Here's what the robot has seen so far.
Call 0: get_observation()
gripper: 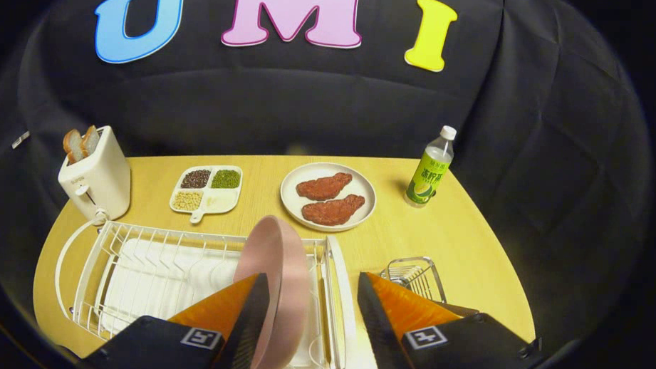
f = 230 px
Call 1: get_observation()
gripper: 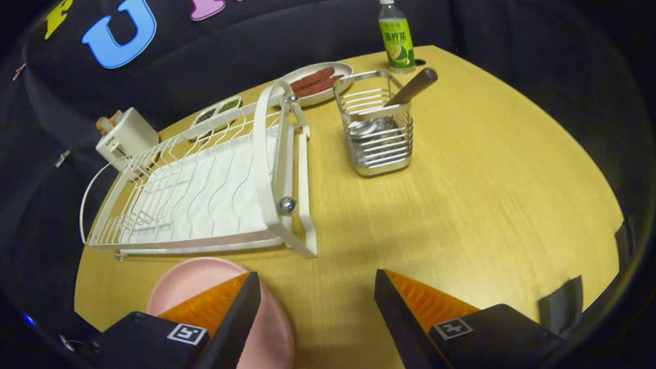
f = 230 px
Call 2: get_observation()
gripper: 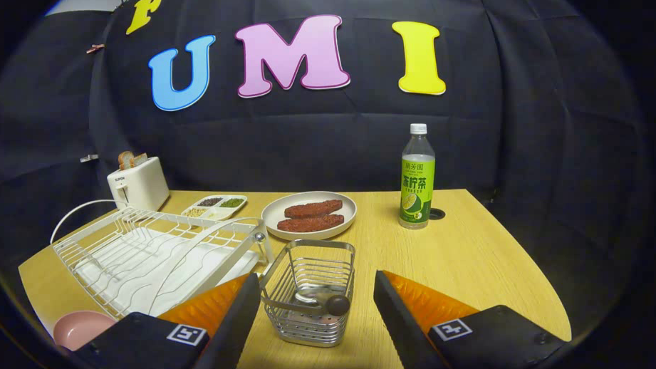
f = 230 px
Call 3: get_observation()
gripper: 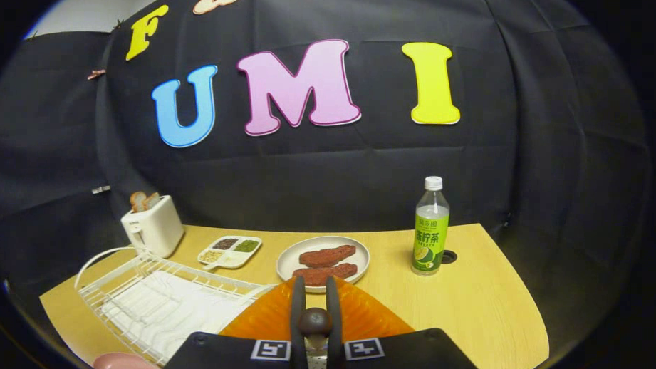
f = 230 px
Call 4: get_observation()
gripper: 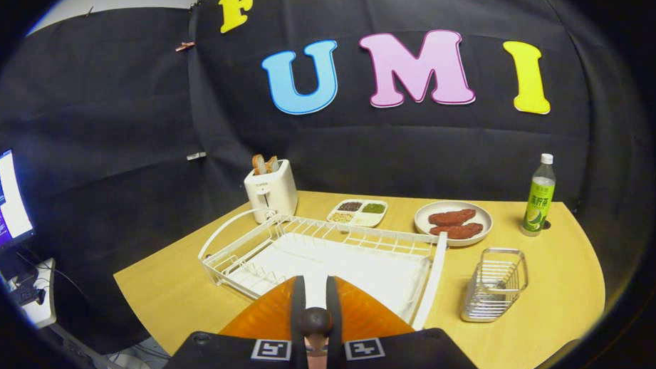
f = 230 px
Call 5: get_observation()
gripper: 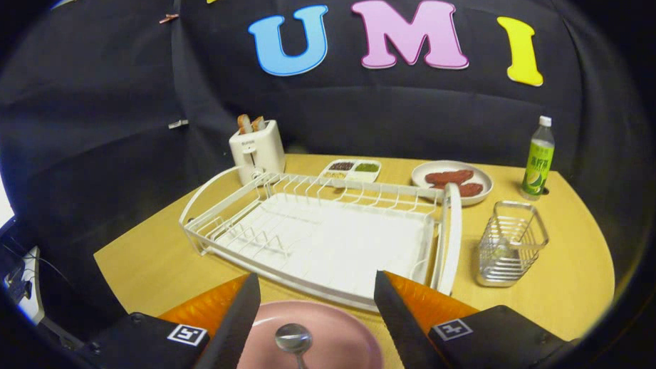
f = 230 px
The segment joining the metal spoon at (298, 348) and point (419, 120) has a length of 72 cm.
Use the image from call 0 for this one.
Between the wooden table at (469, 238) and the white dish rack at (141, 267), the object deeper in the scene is the wooden table.
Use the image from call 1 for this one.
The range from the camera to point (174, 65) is 52 cm.
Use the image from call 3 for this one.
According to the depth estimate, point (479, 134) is 59 cm from the camera.
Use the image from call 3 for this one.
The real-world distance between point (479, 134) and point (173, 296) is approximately 95 cm.
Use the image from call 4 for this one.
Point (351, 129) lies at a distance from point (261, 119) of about 38 cm.
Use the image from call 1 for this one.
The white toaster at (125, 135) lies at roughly 40 cm from the camera.
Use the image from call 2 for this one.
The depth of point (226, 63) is 60 cm.
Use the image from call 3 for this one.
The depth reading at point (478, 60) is 52 cm.
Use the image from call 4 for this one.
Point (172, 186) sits 85 cm from the camera.
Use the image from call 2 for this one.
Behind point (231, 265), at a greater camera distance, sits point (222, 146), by 45 cm.
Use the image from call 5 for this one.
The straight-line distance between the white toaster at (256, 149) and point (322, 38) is 48 cm.
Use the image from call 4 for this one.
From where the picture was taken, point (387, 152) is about 75 cm away.
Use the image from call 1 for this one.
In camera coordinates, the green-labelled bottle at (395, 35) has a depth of 35 cm.
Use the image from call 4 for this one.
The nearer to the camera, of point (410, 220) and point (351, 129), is point (410, 220).
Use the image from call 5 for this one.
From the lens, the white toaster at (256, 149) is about 57 cm away.
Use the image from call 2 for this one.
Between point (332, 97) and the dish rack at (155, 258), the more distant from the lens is point (332, 97).
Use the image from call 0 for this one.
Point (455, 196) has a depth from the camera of 56 cm.
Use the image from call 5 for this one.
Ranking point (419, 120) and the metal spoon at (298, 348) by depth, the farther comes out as point (419, 120).
